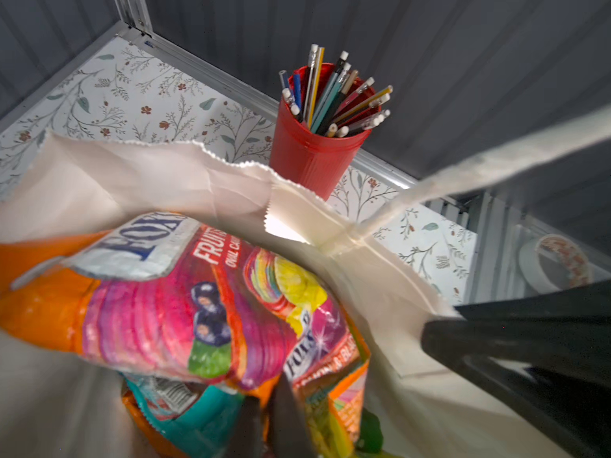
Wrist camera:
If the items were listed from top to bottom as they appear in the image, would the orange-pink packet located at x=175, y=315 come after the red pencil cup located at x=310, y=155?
yes
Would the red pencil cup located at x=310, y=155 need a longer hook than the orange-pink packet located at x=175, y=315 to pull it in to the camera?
yes
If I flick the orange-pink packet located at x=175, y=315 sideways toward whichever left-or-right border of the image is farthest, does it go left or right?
right
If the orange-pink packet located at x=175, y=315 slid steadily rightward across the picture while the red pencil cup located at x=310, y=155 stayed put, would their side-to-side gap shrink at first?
yes
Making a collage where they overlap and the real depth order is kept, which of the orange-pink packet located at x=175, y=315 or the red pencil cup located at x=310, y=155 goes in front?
the orange-pink packet
